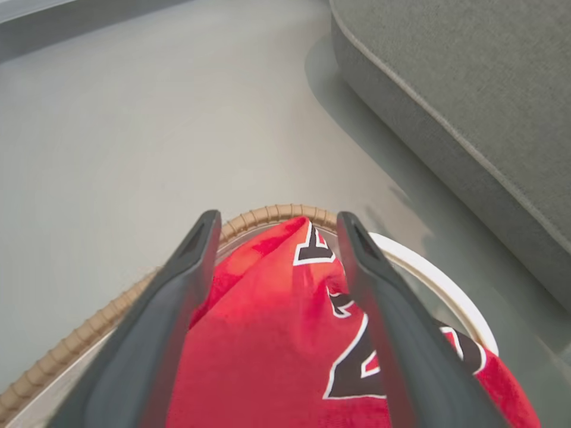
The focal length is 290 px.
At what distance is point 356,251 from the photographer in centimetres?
8.8

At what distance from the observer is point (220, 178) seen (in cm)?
34.7

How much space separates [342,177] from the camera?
0.391m

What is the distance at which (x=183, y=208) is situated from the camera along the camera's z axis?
322mm

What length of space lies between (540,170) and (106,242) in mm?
411

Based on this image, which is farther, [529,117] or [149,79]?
[149,79]

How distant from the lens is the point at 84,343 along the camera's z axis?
0.135 metres

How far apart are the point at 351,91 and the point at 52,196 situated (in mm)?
426

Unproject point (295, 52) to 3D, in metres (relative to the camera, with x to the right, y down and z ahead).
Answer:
(0.017, -0.262, 0.458)

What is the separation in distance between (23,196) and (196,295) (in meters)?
0.325

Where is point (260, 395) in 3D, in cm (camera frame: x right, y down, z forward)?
(-1.1, 8.6, 13.7)

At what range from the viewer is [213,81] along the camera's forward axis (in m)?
0.398

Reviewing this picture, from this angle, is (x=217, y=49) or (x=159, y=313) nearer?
(x=159, y=313)

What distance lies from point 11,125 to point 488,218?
55.6 cm

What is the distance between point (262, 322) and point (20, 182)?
32.5 cm

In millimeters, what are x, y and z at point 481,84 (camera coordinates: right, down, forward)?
(167, -111, 245)

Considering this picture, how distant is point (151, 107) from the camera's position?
360mm

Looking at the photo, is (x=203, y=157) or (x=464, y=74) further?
(x=203, y=157)

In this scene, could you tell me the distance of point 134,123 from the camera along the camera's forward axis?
1.135 feet

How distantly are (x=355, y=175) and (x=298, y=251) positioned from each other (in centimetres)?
27.2

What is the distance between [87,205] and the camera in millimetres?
298

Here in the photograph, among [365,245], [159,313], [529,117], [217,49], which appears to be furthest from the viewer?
[217,49]

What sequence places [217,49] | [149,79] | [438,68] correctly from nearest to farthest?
[438,68]
[149,79]
[217,49]
